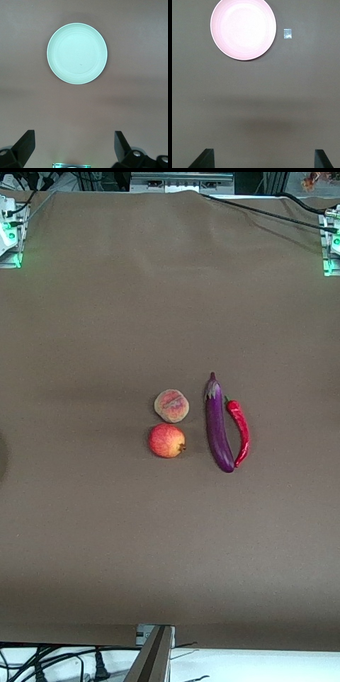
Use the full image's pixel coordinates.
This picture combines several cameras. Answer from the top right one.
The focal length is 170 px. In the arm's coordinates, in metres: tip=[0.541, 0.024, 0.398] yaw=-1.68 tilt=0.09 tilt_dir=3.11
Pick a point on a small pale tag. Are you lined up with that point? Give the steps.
Small pale tag: pixel (287, 34)
Where the gripper would land: (271, 86)
Gap right in the image ≈ 0.056 m
Gap up in the image ≈ 0.165 m
Image right, in the arm's axes = (cos(yaw), sin(yaw)) = (cos(-1.68), sin(-1.68)) = (-0.109, -0.994)
Image up, in the arm's axes = (-sin(yaw), cos(yaw)) = (0.994, -0.109)
Move = gap right × image right + gap up × image up = 0.056 × (-0.109, -0.994) + 0.165 × (0.994, -0.109) = (0.158, -0.074) m
Goal = tip + move = (0.541, 0.024) + (0.158, -0.074) = (0.699, -0.050) m
Distance to move = √(0.158² + (-0.074)²) = 0.174 m
Lined up (within 0.02 m)? 0.174 ≥ 0.02, so no
